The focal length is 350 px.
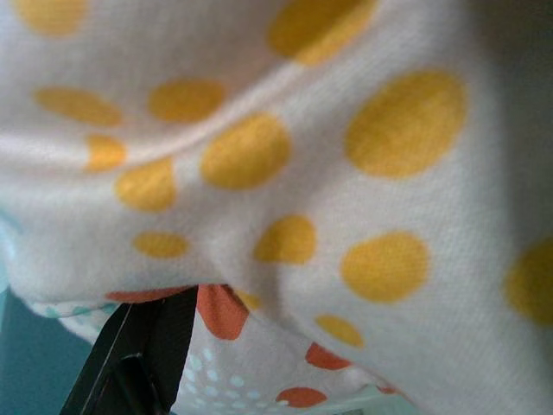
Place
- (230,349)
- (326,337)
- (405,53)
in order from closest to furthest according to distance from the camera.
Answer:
(405,53), (326,337), (230,349)

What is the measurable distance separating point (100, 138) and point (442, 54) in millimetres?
57

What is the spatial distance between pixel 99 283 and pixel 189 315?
0.02m

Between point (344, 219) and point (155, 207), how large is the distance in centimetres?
3.1

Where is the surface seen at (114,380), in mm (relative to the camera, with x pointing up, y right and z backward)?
(-34, -31, -66)

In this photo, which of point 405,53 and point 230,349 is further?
point 230,349

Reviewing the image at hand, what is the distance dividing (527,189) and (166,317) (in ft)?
0.22

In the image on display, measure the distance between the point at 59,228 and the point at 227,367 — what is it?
7.3cm

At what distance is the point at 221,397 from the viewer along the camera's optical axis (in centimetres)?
14.0

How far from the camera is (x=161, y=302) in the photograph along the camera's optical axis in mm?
73

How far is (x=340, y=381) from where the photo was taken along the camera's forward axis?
120 millimetres

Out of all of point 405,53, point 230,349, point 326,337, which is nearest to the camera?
point 405,53

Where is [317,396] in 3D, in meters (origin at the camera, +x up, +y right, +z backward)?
(-0.067, 0.014, -0.120)

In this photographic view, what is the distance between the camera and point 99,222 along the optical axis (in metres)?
0.06

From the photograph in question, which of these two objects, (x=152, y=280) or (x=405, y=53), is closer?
(x=405, y=53)

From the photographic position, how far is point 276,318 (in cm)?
7.1

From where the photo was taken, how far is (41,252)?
70 millimetres

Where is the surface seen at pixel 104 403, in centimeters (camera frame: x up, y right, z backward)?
(-3.7, -3.2, -6.3)

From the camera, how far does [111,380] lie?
66 millimetres

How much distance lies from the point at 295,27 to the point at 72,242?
56 mm

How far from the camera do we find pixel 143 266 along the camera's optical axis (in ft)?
0.22

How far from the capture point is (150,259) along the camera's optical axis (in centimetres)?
6.5

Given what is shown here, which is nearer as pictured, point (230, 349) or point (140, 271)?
point (140, 271)
